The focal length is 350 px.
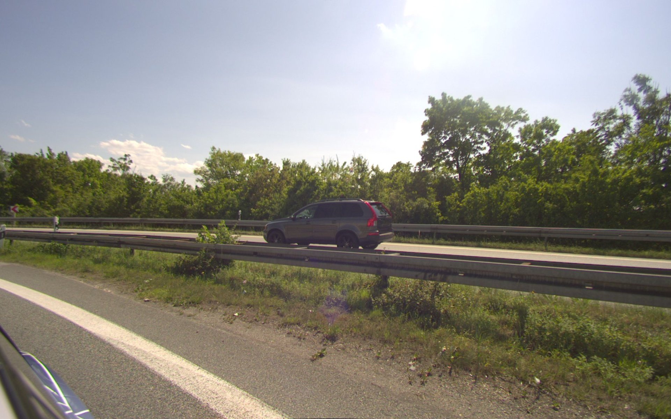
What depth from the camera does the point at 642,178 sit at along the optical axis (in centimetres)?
1279

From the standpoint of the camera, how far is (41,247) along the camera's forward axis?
11475 mm

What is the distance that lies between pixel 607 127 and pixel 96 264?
23.5 metres

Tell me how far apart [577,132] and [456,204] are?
857 cm

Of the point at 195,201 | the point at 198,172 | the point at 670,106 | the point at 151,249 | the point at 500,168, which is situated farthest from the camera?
the point at 198,172

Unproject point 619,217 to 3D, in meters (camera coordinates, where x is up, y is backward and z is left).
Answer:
(-0.30, -12.40, -10.30)

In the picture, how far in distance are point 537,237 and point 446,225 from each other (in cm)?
392

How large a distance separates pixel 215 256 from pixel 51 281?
3675 mm

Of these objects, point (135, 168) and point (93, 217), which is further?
point (135, 168)

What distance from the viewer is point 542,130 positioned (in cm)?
1794

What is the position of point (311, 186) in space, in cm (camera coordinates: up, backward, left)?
(127, -2104, 114)

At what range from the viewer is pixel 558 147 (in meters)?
20.4

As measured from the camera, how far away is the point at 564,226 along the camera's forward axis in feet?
46.7

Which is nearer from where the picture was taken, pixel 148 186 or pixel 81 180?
pixel 148 186

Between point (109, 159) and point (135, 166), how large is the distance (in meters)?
2.40

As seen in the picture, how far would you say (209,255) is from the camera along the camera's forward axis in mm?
7525

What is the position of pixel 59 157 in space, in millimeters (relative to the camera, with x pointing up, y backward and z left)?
(5372, -37817, 29413)

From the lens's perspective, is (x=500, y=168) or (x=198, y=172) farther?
(x=198, y=172)

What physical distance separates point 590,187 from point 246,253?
12.8 metres

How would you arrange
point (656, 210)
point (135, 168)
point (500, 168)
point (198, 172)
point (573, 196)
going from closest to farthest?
point (656, 210), point (573, 196), point (500, 168), point (198, 172), point (135, 168)

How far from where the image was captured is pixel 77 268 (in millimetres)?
9014

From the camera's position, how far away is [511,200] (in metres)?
15.2

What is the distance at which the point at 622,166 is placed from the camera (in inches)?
588
